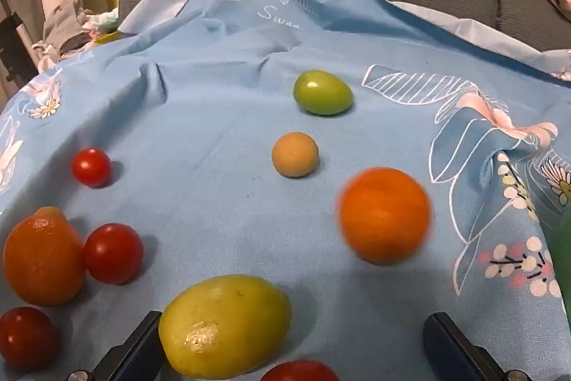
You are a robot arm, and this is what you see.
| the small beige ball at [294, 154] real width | 2.6 centimetres |
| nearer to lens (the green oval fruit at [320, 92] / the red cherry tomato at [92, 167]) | the red cherry tomato |
